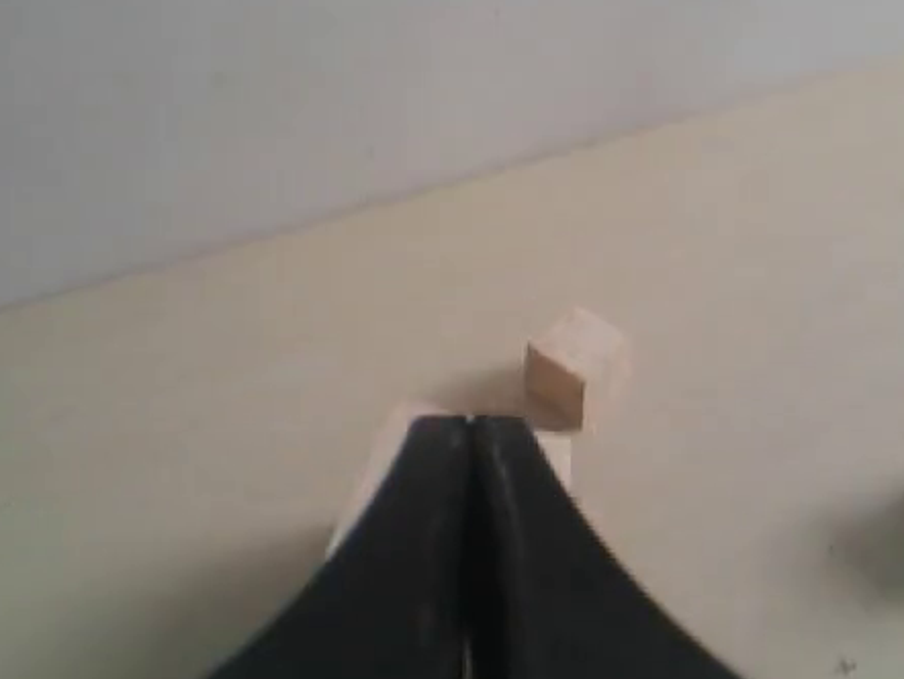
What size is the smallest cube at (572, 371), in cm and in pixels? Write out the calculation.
True size ≈ 5.4 cm
Endpoints: (549, 406), (607, 322)
Size in pixels = sqrt((607 - 549)^2 + (406 - 322)^2) = 102 px
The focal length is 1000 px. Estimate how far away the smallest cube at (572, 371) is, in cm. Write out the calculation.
Distance from the camera = focal length * true size / size in pixels = 1000 * 5.4 / 102 = 52.9 cm
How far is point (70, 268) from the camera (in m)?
0.615
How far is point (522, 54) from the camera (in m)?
0.643
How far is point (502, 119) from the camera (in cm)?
67.3
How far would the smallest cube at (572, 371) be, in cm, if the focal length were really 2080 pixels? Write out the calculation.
Distance from the camera = focal length * true size / size in pixels = 2080 * 5.4 / 102 = 110.1 cm
